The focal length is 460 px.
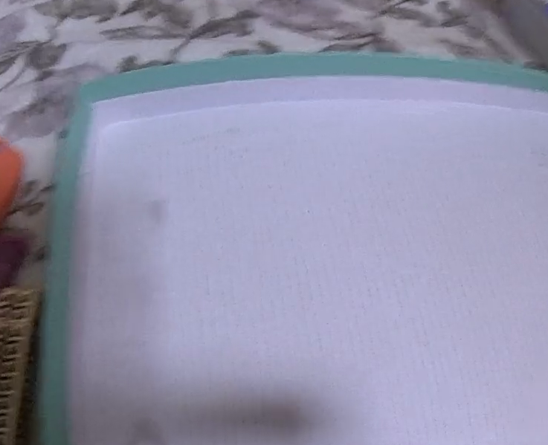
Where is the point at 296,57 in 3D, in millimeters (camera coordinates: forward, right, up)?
(211, 12, 81)

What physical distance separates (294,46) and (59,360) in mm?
215

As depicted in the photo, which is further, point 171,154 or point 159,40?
point 159,40

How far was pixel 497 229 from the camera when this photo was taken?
19.9cm

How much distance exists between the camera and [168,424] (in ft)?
0.494

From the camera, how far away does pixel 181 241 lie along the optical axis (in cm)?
19.0

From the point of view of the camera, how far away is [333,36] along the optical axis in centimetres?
27.0

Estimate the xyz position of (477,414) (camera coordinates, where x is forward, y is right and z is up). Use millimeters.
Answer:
(155, 82, -70)

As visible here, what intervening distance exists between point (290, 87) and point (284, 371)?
13.9 cm

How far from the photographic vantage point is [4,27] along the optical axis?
272mm

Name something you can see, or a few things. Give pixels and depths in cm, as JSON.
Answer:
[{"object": "teal-rimmed white tray", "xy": [62, 273], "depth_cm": 15.6}]

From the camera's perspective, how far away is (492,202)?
0.207 m

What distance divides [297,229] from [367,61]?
0.314ft

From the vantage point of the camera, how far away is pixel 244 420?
0.500 feet

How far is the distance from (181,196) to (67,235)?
2.17 inches

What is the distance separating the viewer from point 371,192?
20.5cm

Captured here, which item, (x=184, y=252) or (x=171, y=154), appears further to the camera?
(x=171, y=154)

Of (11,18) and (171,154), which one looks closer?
(171,154)
